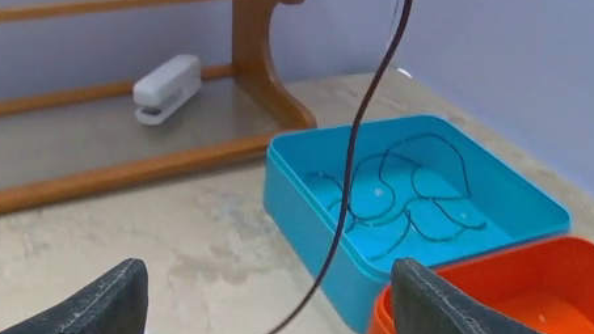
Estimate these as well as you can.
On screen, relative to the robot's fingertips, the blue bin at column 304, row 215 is higher.
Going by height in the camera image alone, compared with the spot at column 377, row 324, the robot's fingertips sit higher.
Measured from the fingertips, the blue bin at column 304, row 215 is 28.1 cm away.
